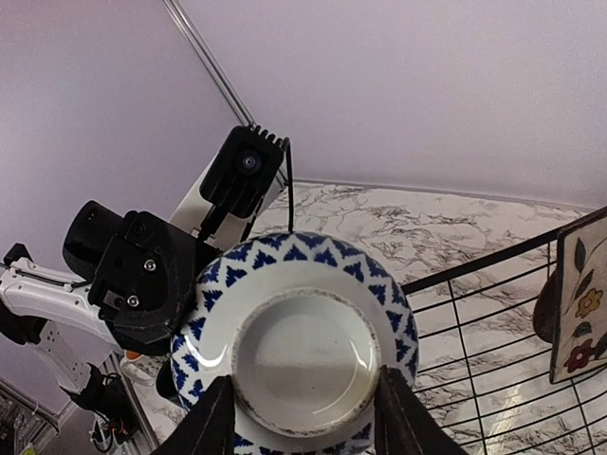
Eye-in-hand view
1. In this wrist-cam shot, should you move up or down to point straight at the plate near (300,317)?
The answer is up.
2. The plate — depth, in inches? Roughly is fine.
Estimated at 4 inches.
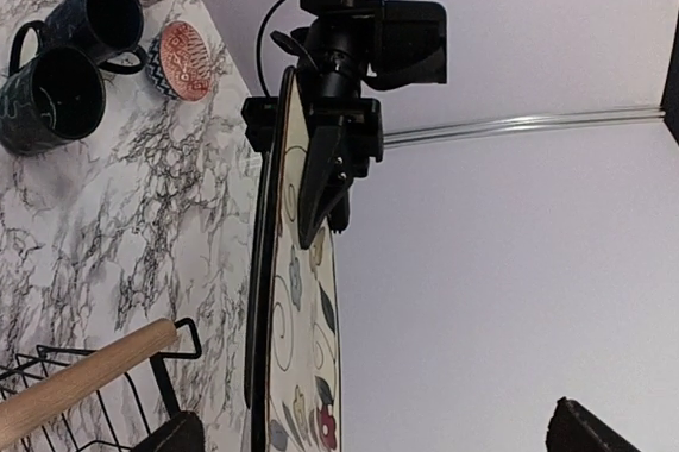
3. In this wrist-cam shot, should you move up or down to point straight at the dark blue-black mug near (54,95)?
The answer is up.
4. The wooden handle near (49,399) — depth, in inches? Roughly is fine.
Estimated at 5 inches.
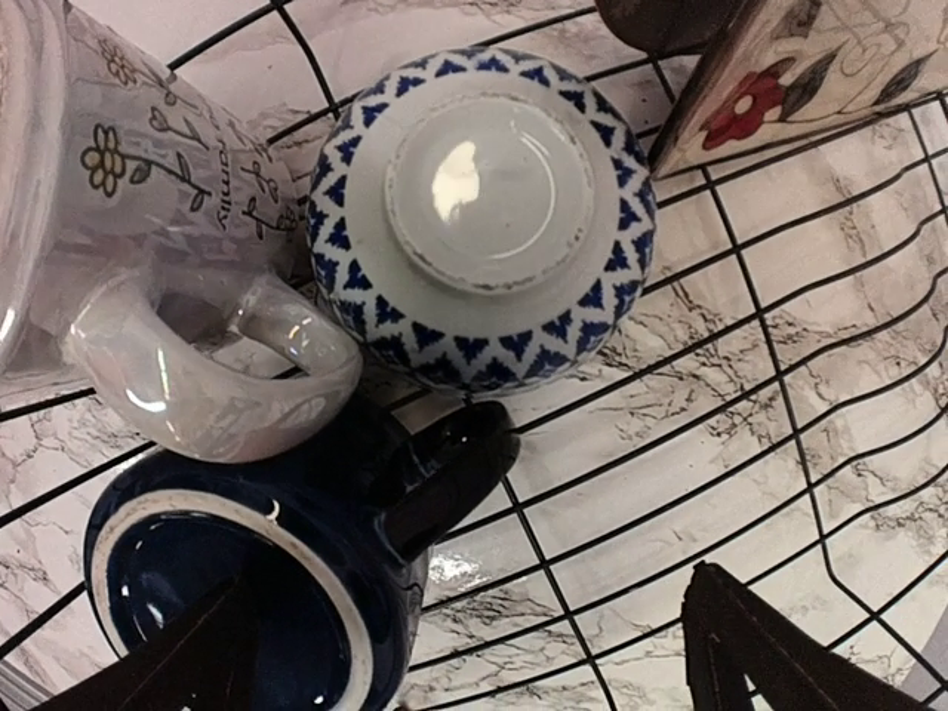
5. In this wrist-cam shot, should you move up or down to point straight at the blue-and-white bowl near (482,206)?
The answer is up.
6. The dark blue mug near (328,525) — depth, in inches? Roughly is fine.
Estimated at 4 inches.
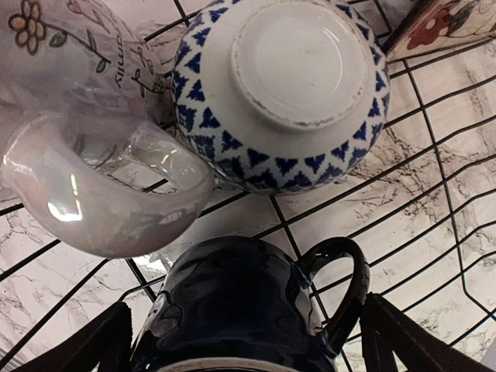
7. In this wrist-cam shot, should you move up or down to point straight at the mug near (233,309)?
The answer is up.
8. The mug near (233,309) — depth, in inches? Roughly is fine.
Estimated at 3 inches.
